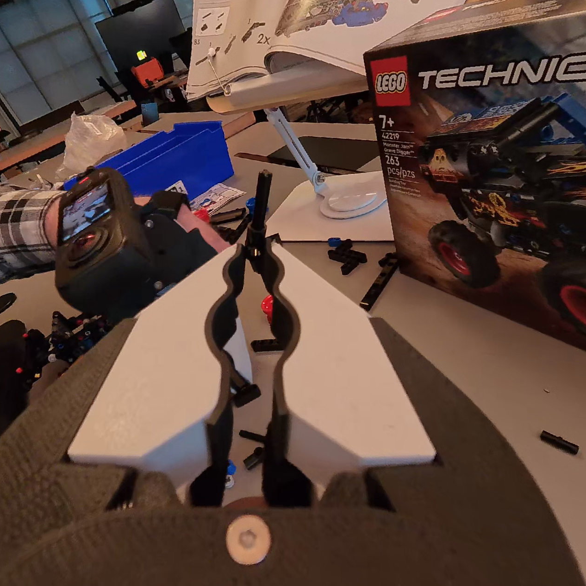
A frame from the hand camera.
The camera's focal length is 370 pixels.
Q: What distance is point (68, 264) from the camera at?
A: About 0.16 metres from the camera.
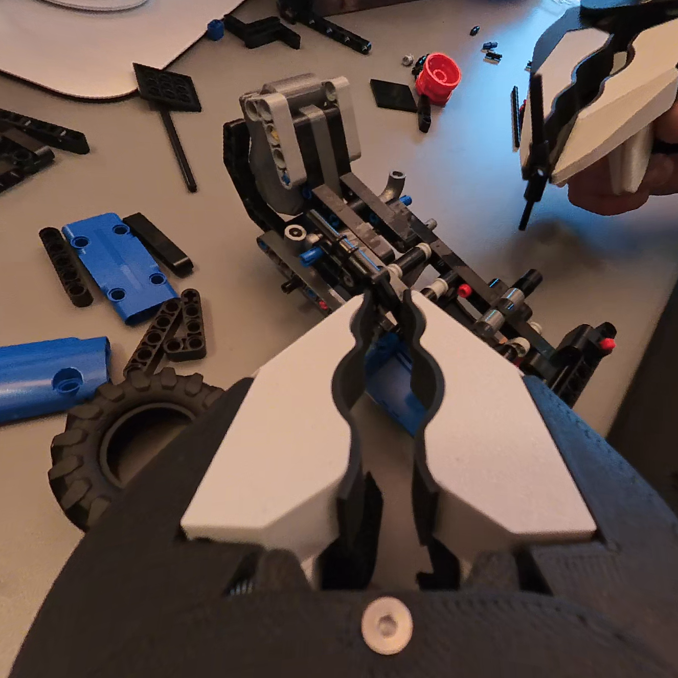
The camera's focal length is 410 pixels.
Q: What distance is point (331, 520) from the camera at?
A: About 0.07 metres from the camera.
